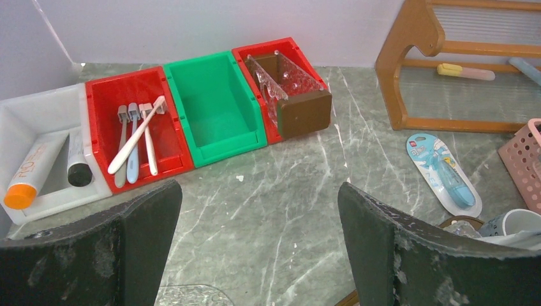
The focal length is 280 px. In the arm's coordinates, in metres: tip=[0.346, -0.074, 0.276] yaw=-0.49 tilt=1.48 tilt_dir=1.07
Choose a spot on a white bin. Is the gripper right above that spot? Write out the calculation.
White bin: at (44, 102)
Spot straight below the gripper: (251, 278)
Gap right in the picture ≈ -0.331 m
Gap up in the picture ≈ 0.232 m
Picture right, in the arm's axes = (cos(yaw), sin(yaw)) = (cos(-0.49), sin(-0.49)) = (0.882, -0.471)
Picture up, in the arm's axes = (-sin(yaw), cos(yaw)) = (0.471, 0.882)
Move = gap right × picture right + gap up × picture up = -0.331 × (0.882, -0.471) + 0.232 × (0.471, 0.882) = (-0.183, 0.361) m
Target = tip + move = (0.346, -0.074) + (-0.183, 0.361) = (0.163, 0.287) m
Length of the move = √((-0.183)² + 0.361²) = 0.405 m
Lined up (within 0.02 m)? 0.405 ≥ 0.02, so no
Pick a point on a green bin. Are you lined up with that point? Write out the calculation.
Green bin: at (217, 108)
Spot straight below the gripper: (251, 278)
Gap right in the picture ≈ -0.077 m
Gap up in the picture ≈ 0.290 m
Picture right, in the arm's axes = (cos(yaw), sin(yaw)) = (cos(-0.49), sin(-0.49)) = (0.882, -0.471)
Picture up, in the arm's axes = (-sin(yaw), cos(yaw)) = (0.471, 0.882)
Move = gap right × picture right + gap up × picture up = -0.077 × (0.882, -0.471) + 0.290 × (0.471, 0.882) = (0.069, 0.292) m
Target = tip + move = (0.346, -0.074) + (0.069, 0.292) = (0.415, 0.218) m
Length of the move = √(0.069² + 0.292²) = 0.300 m
Lined up (within 0.02 m)? 0.300 ≥ 0.02, so no
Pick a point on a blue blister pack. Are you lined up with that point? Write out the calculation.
Blue blister pack: at (444, 174)
Spot straight below the gripper: (251, 278)
Gap right in the picture ≈ 0.314 m
Gap up in the picture ≈ 0.162 m
Picture right, in the arm's axes = (cos(yaw), sin(yaw)) = (cos(-0.49), sin(-0.49)) = (0.882, -0.471)
Picture up, in the arm's axes = (-sin(yaw), cos(yaw)) = (0.471, 0.882)
Move = gap right × picture right + gap up × picture up = 0.314 × (0.882, -0.471) + 0.162 × (0.471, 0.882) = (0.353, -0.005) m
Target = tip + move = (0.346, -0.074) + (0.353, -0.005) = (0.699, -0.079) m
Length of the move = √(0.353² + (-0.005)²) = 0.353 m
Lined up (within 0.02 m)? 0.353 ≥ 0.02, so no
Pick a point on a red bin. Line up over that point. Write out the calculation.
Red bin: at (267, 47)
Spot straight below the gripper: (251, 278)
Gap right in the picture ≈ 0.011 m
Gap up in the picture ≈ 0.372 m
Picture right, in the arm's axes = (cos(yaw), sin(yaw)) = (cos(-0.49), sin(-0.49)) = (0.882, -0.471)
Picture up, in the arm's axes = (-sin(yaw), cos(yaw)) = (0.471, 0.882)
Move = gap right × picture right + gap up × picture up = 0.011 × (0.882, -0.471) + 0.372 × (0.471, 0.882) = (0.185, 0.323) m
Target = tip + move = (0.346, -0.074) + (0.185, 0.323) = (0.531, 0.249) m
Length of the move = √(0.185² + 0.323²) = 0.372 m
Lined up to begin with (within 0.02 m)? 0.372 ≥ 0.02, so no
